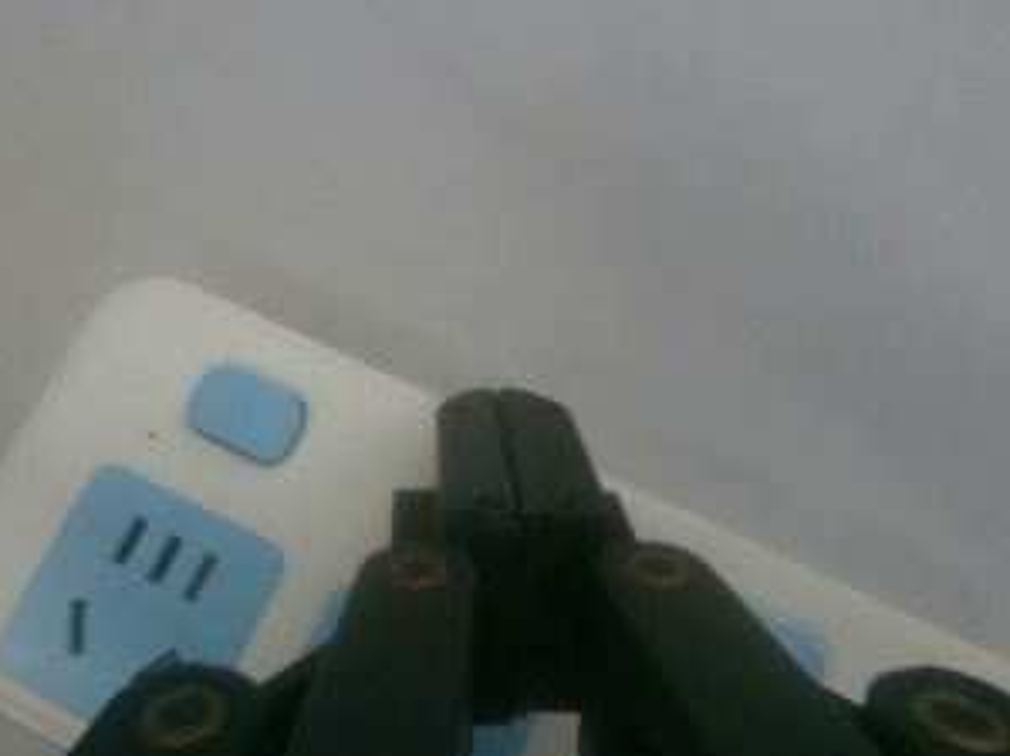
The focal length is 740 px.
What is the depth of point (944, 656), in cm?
10.6
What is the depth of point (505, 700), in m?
0.081
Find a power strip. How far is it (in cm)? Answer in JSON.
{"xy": [180, 518], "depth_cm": 11.2}
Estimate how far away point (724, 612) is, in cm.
6.4
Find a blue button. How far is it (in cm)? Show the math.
Position in the image: (241, 410)
Opposite edges: (198, 388), (298, 438)
Span in the image = √((298 − 198)² + (438 − 388)²) = 112 px
Physical span ≈ 1.8 cm
Depth = focal length × physical span ÷ span in the image = 740 × 1.8 ÷ 112 = 11.9 cm
